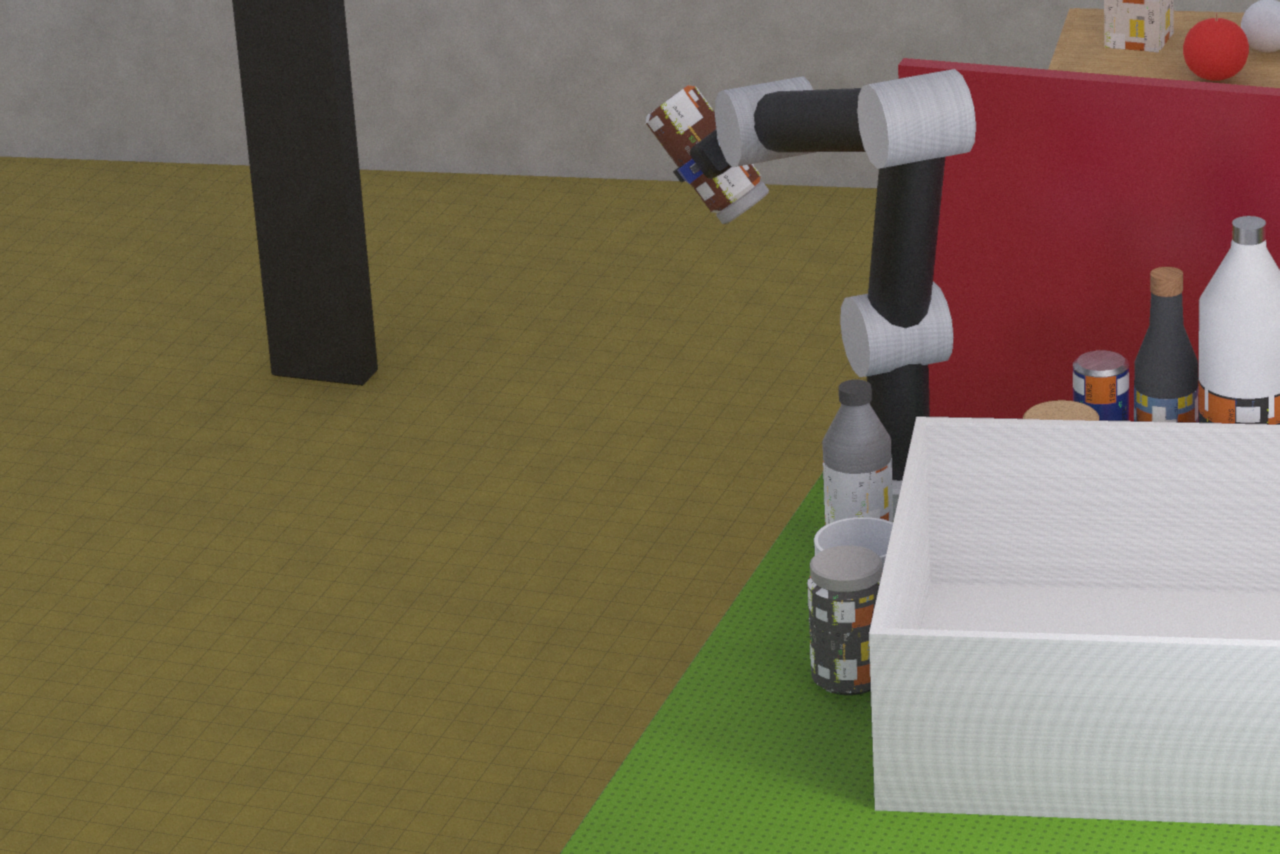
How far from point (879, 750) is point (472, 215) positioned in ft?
11.32

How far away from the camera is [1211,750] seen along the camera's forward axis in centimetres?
329.8

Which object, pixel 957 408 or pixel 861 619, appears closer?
pixel 861 619

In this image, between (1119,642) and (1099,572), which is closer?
(1119,642)

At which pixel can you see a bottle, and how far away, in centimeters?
[857, 459], 368.3 centimeters

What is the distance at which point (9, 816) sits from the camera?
5070 mm

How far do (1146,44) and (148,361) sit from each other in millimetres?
1851

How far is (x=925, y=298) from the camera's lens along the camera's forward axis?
3.75 meters

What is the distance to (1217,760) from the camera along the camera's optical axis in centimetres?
330.1

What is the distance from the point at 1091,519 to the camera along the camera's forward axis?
366.0cm

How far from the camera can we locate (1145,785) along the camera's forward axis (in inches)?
130.82

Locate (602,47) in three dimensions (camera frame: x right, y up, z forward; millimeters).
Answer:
(-63, 633, 6713)

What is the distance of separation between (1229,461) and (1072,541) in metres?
0.17

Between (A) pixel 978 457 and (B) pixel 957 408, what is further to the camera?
(B) pixel 957 408

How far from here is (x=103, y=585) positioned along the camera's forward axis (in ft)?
18.40

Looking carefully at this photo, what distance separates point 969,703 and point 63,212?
3763 mm

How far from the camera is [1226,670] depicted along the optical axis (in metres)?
3.26

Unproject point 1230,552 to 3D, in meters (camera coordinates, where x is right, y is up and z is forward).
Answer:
(0.536, -0.114, 3.652)
